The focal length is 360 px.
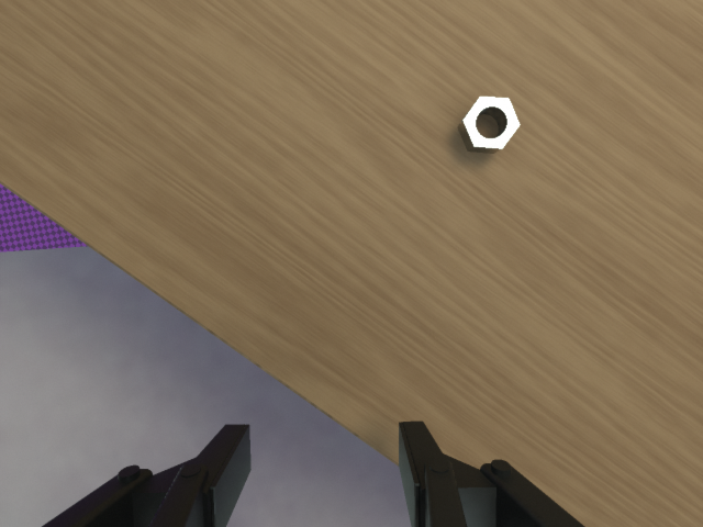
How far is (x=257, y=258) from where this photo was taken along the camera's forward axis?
0.447ft

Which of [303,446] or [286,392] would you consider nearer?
[303,446]

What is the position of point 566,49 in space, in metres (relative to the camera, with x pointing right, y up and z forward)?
(0.073, 0.073, 0.124)

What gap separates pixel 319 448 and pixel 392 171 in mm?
420

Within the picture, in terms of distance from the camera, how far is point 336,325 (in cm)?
13.7

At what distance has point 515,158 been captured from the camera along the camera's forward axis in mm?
128

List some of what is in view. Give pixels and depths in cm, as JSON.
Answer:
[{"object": "nut", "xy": [501, 118], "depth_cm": 12.3}]

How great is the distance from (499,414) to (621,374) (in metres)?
0.047

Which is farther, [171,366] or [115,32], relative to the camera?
[171,366]

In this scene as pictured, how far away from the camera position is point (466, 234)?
0.132 metres

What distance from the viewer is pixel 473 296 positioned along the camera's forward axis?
0.134 metres

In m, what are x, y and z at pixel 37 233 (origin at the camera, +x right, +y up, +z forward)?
(-0.890, 0.086, 1.029)

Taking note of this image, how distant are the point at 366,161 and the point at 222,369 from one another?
1.369ft

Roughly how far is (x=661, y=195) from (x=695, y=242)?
21 millimetres

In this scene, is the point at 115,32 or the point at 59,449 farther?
the point at 59,449

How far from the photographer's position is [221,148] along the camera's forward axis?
5.23 inches

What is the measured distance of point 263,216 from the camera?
0.135m

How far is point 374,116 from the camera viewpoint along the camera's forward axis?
129 millimetres
